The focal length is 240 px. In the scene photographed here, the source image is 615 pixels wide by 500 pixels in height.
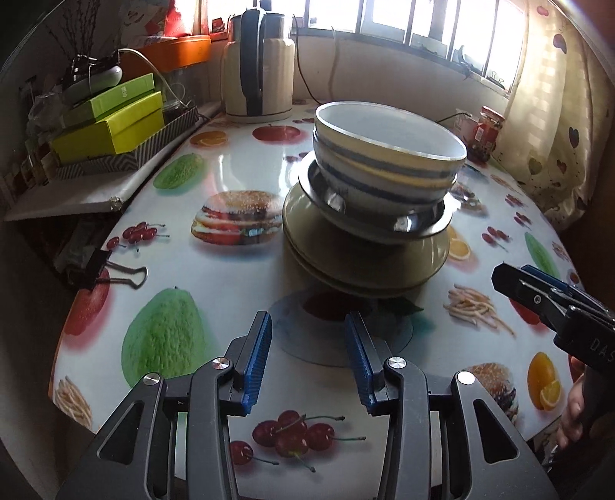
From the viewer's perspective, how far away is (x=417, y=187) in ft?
0.388

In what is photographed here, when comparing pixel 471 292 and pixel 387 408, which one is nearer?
pixel 387 408

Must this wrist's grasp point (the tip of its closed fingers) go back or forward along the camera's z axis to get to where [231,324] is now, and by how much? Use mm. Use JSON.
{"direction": "forward", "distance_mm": 27}

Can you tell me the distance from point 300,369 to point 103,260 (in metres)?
0.222

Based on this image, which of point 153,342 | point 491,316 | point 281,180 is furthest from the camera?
point 281,180

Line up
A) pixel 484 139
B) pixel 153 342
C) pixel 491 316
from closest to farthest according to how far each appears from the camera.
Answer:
pixel 153 342
pixel 491 316
pixel 484 139

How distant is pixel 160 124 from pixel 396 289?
1.623 ft

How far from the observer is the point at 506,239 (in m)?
0.242

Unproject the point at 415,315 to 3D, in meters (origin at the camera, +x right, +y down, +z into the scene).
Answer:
(0.086, 0.045, 0.169)

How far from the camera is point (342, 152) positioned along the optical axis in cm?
12.1

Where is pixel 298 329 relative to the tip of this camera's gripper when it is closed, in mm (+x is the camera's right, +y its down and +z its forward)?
(-5, 15, 29)

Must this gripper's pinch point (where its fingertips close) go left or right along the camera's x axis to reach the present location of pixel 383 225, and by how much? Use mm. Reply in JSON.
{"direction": "right", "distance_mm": 48}

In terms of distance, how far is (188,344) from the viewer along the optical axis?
14.5 centimetres

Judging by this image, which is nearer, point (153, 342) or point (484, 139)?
point (153, 342)

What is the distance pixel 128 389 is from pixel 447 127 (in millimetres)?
877

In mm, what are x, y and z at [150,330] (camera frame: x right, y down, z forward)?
(-118, 55, 146)

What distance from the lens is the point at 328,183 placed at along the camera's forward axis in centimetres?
15.4

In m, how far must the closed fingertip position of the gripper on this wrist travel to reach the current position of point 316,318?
0.036

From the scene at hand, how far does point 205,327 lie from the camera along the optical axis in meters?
0.154

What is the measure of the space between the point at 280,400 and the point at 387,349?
0.275 feet

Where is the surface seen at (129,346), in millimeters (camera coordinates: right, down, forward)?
(-136, 68, 135)

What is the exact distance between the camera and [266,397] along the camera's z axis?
12.8 centimetres

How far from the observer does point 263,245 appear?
204 mm

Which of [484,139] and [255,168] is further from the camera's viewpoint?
[484,139]

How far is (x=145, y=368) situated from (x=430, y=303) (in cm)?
22.9

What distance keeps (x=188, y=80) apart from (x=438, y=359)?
27.57 inches

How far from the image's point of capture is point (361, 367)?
0.080 metres
